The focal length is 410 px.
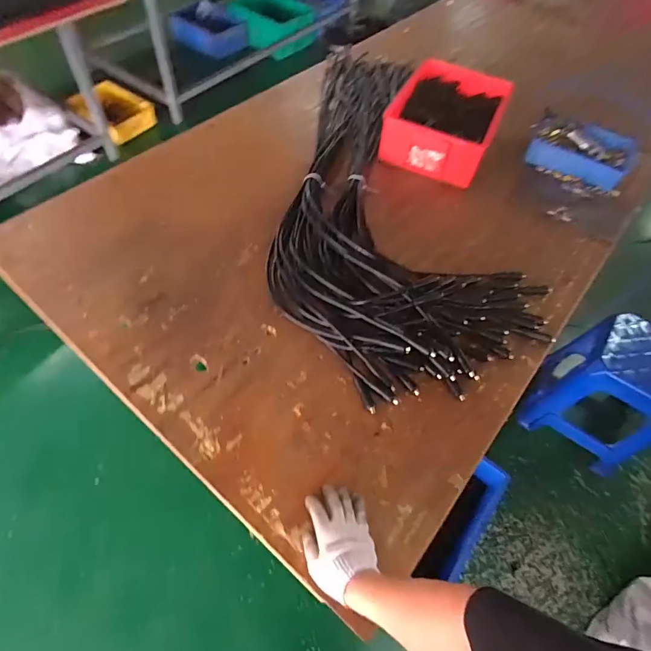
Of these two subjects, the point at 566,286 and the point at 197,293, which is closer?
the point at 197,293

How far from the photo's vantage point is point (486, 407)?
851mm

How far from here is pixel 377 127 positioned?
4.262ft

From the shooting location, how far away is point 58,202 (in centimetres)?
108.0

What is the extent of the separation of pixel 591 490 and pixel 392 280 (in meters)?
1.177

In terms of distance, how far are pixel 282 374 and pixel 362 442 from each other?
21.5cm

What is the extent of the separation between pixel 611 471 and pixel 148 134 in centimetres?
275.9

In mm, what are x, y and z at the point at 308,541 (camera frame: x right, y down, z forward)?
(-28, 355, 682)

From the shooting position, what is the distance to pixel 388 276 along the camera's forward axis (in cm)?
96.9

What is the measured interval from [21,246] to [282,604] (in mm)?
1225

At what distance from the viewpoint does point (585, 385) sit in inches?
57.01

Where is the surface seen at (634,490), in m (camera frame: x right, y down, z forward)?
(1.085, 0.579, 1.454)

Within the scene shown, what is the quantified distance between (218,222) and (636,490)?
1658 mm

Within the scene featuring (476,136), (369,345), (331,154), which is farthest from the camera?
(476,136)

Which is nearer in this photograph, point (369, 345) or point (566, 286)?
point (369, 345)

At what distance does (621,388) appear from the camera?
4.357ft

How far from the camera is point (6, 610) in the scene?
1229mm

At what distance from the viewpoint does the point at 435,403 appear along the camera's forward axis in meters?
0.853

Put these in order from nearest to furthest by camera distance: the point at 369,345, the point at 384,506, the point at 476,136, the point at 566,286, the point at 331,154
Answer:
the point at 384,506
the point at 369,345
the point at 566,286
the point at 331,154
the point at 476,136

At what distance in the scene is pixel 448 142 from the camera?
1159 mm

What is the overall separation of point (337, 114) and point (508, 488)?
140.2 cm

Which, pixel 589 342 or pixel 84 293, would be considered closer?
pixel 84 293

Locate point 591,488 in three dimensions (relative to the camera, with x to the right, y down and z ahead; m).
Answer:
(0.951, 0.582, 1.482)
